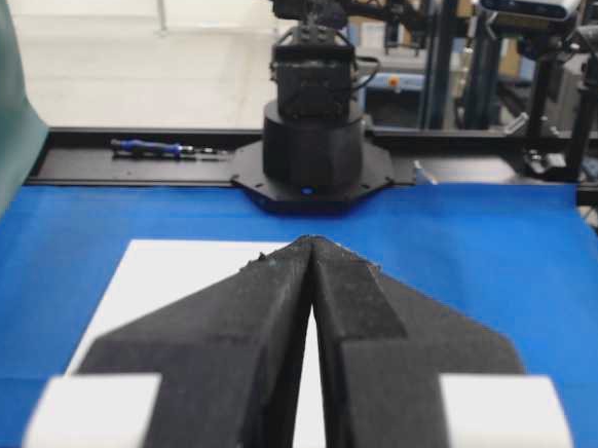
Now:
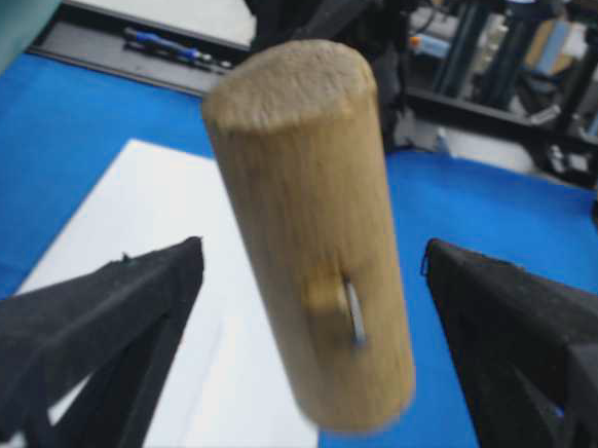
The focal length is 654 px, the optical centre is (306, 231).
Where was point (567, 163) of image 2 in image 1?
[546, 163]
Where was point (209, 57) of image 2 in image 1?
[191, 147]
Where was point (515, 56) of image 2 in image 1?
[488, 72]
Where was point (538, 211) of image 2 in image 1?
[525, 215]
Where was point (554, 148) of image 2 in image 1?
[532, 152]
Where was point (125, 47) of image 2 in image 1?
[114, 157]
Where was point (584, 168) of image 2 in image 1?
[562, 163]
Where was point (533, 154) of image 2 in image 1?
[511, 163]
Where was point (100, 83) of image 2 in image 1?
[95, 196]
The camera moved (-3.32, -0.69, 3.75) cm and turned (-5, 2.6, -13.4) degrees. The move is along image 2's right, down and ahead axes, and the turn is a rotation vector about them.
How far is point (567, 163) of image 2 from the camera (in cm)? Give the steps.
Same point in image 1: (546, 163)
Lens distortion: small
Without the rotation = (546, 163) rotated by (5, -2.6, 13.4) degrees = (531, 161)
Shift in x = 531 - 567 = -36 px
Pixels from centre = 531 - 306 = 225 px
Depth = (focal length * move right - pixels from centre * move ahead) / shift = (654 * (-3.32) - 225 * 3.75) / (-36) = (-2171.28 - 843.75) / (-36) = -3015.03 / (-36) = 83.8 cm
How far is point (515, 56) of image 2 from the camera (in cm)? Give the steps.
Same point in image 1: (488, 72)
Lens distortion: small
Without the rotation = (488, 72) rotated by (5, -2.6, 13.4) degrees = (499, 57)
Shift in x = 499 - 515 = -16 px
Pixels from centre = 499 - 306 = 193 px
Depth = (focal length * move right - pixels from centre * move ahead) / shift = (654 * (-3.32) - 193 * 3.75) / (-16) = (-2171.28 - 723.75) / (-16) = -2895.03 / (-16) = 180.9 cm
